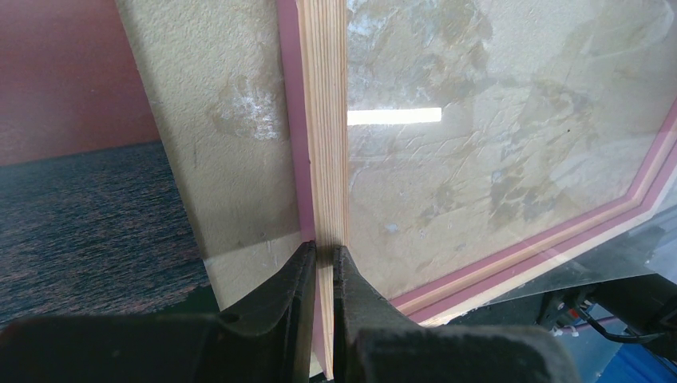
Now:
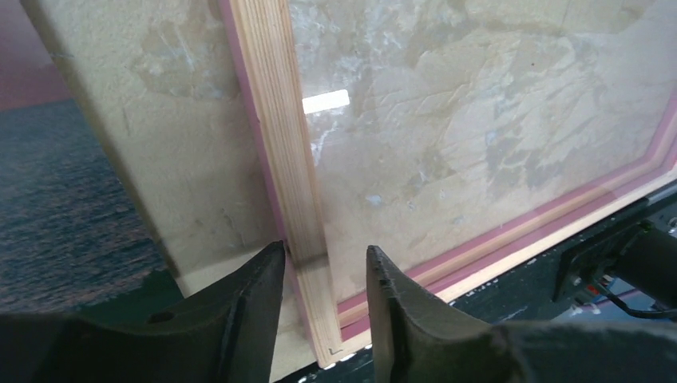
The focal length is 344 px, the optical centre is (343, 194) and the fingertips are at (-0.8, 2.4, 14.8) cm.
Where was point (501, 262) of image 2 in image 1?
[495, 287]
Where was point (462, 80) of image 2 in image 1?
[477, 127]
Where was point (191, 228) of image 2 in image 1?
[233, 249]
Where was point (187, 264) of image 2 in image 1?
[225, 280]
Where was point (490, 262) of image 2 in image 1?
[486, 286]
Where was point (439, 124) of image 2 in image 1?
[454, 164]
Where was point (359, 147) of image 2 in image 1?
[385, 182]
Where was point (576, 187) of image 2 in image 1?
[565, 221]
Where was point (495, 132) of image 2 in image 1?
[500, 171]
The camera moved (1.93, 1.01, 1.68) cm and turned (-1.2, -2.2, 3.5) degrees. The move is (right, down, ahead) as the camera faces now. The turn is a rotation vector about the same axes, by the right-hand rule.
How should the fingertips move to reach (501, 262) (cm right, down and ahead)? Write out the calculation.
Same point in image 1: (495, 287)
Lens distortion: small
Without the rotation = (495, 287) rotated by (1.2, 2.2, -3.5) degrees = (516, 271)
Parallax in x = 516 − 501 = 15 px
Pixels from centre = 516 − 343 = 173 px
Depth = (focal length × move right − pixels from centre × move ahead) / parallax = (344 × 1.93 − 173 × 1.68) / 15 = (663.92 − 290.64) / 15 = 373.28 / 15 = 24.9 cm
Right of the camera = (x − centre x) × depth / focal length = (501 − 343) × 24.9 / 344 = 11.4 cm
Down from the camera = (y − centre y) × depth / focal length = (262 − 194) × 24.9 / 344 = 4.9 cm
From the fingertips = (right, down, depth) − fingertips = (11.4, 4.9, 24.9) − (-0.8, 2.4, 14.8) = (12.2, 2.5, 10.1) cm
Is that point where the fingertips would close? no
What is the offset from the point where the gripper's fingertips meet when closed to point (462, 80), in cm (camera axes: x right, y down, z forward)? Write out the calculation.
Same point in image 1: (477, 127)
Lens distortion: small
Without the rotation = (477, 127) rotated by (1.2, 2.2, -3.5) degrees = (488, 110)
Parallax in y = 110 − 80 = 30 px
Pixels from centre = 110 − 194 = -84 px
Depth = (focal length × move down − pixels from centre × move ahead) / parallax = (344 × 1.01 − (-84) × 1.68) / 30 = (347.44 − (-141.12)) / 30 = 488.56 / 30 = 16.3 cm
Right of the camera = (x − centre x) × depth / focal length = (462 − 343) × 16.3 / 344 = 5.6 cm
Down from the camera = (y − centre y) × depth / focal length = (80 − 194) × 16.3 / 344 = -5.4 cm
From the fingertips = (right, down, depth) − fingertips = (5.6, -5.4, 16.3) − (-0.8, 2.4, 14.8) = (6.4, -7.8, 1.5) cm
Is that point where the fingertips would close? no
